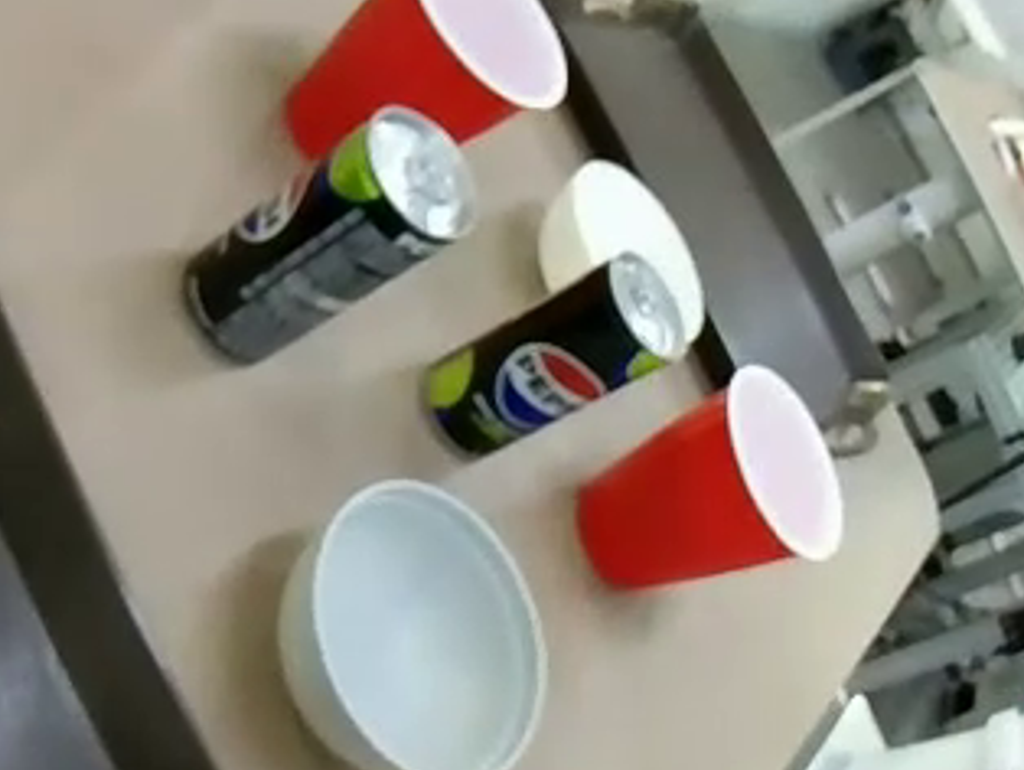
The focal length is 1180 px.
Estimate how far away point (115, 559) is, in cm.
34.8
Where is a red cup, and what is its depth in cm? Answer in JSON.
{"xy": [451, 44], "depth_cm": 47.3}
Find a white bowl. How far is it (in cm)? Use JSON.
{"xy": [409, 615], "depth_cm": 45.5}
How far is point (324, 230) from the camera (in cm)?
39.9
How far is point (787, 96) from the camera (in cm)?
447.9
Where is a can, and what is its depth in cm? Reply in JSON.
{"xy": [386, 200], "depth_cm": 38.4}
